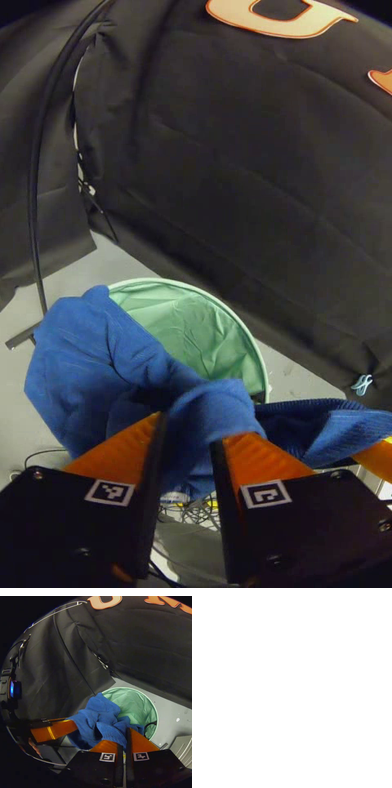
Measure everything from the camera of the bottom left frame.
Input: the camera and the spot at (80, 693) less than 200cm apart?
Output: Yes.
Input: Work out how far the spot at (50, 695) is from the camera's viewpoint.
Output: Depth: 80.5cm.
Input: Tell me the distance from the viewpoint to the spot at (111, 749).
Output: The depth is 8.1cm.
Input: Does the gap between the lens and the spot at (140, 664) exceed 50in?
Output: No.
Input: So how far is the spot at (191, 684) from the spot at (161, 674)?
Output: About 28.5cm.
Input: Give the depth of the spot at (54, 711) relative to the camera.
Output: I'd say 94.3cm.
